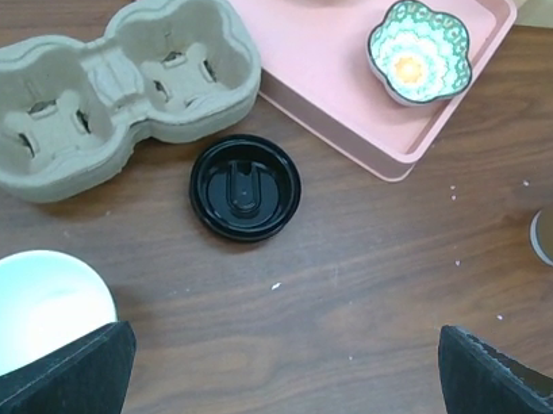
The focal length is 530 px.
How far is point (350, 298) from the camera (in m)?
0.464
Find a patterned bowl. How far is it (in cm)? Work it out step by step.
Pixel: (419, 45)
Edges: (369, 55), (468, 47)
Size in the image = √((468 − 369)² + (55 − 47)²) = 99 px
Physical size ≈ 9.0 cm
Distance from the camera = focal length × physical size ÷ size in the image = 530 × 9.0 ÷ 99 = 48.2 cm
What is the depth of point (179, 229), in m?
0.441
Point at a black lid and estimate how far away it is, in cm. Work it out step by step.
Pixel: (245, 183)
Edges: (207, 150), (283, 225)
Size in the image = √((283 − 207)² + (225 − 150)²) = 107 px
Physical size ≈ 8.7 cm
Distance from the camera = focal length × physical size ÷ size in the image = 530 × 8.7 ÷ 107 = 43.1 cm
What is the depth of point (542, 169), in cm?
53.9
